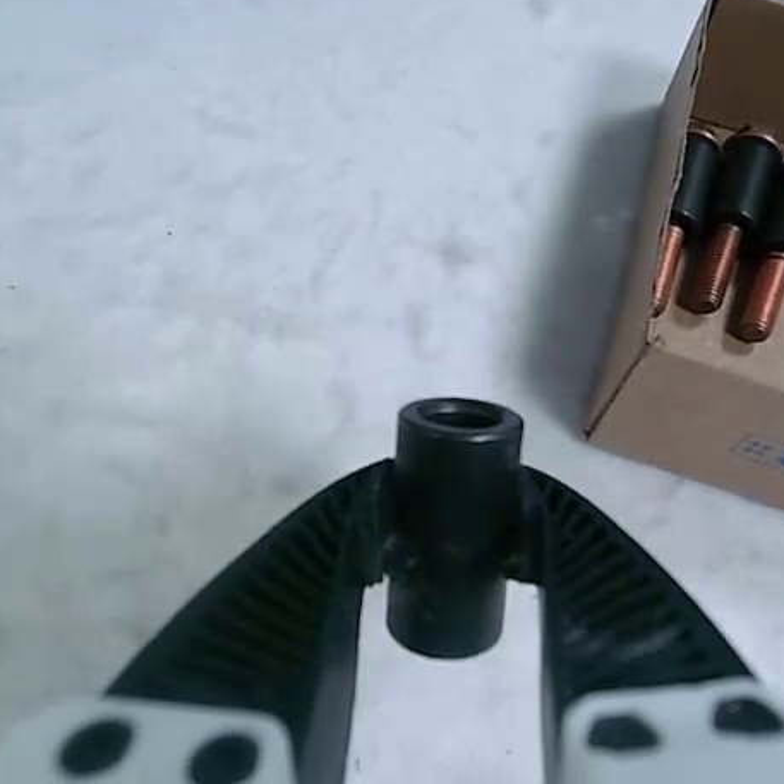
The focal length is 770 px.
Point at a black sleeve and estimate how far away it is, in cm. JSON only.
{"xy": [453, 517], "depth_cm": 12.3}
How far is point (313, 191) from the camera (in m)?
0.246
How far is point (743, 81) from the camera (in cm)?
26.3
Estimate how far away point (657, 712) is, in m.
0.078
